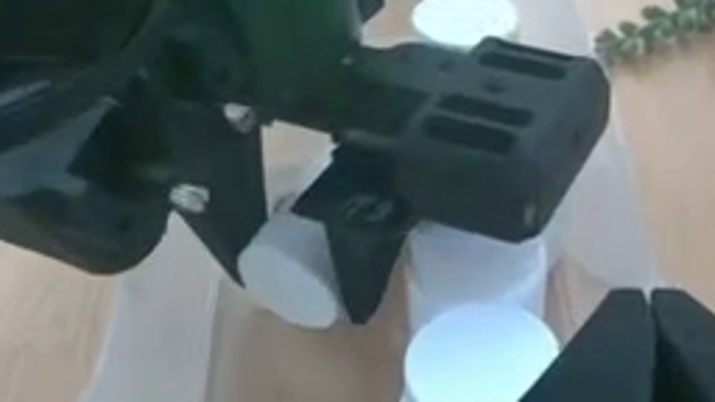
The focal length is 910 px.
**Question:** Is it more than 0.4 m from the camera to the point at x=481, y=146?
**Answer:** no

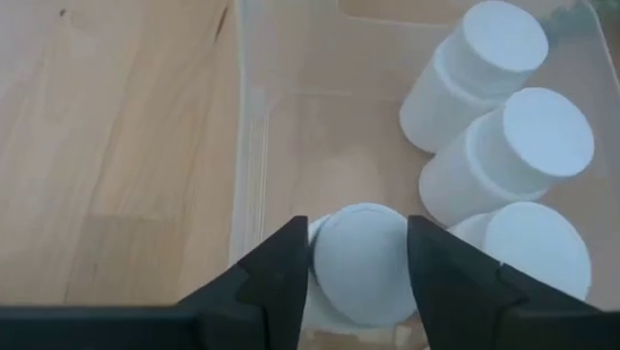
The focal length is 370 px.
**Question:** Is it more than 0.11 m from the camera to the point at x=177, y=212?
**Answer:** yes

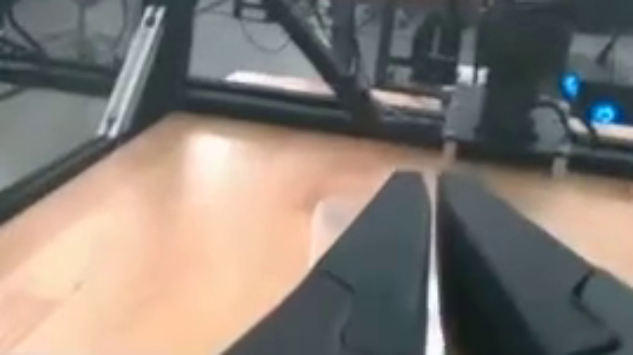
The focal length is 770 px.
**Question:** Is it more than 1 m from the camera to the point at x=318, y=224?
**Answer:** no

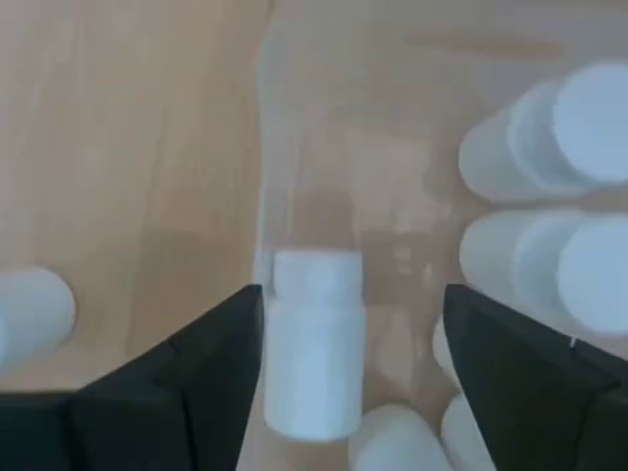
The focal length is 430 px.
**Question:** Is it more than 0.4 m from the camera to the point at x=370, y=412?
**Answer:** no

